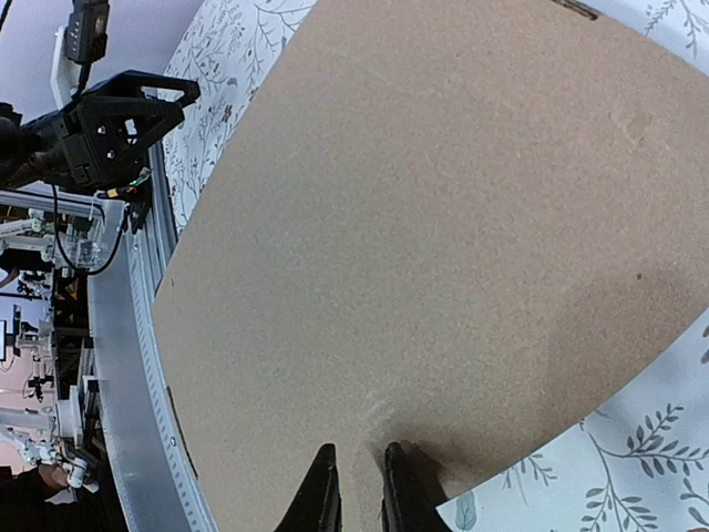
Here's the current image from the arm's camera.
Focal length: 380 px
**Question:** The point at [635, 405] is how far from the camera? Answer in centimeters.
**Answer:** 9.9 cm

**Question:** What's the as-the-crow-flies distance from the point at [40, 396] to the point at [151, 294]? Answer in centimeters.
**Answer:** 372.8 cm

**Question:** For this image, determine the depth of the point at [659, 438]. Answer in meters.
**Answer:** 0.091 m

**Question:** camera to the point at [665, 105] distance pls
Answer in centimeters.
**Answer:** 8.6 cm

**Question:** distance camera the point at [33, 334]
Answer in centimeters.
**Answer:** 237.1 cm

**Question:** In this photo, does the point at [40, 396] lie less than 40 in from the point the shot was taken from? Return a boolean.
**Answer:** false

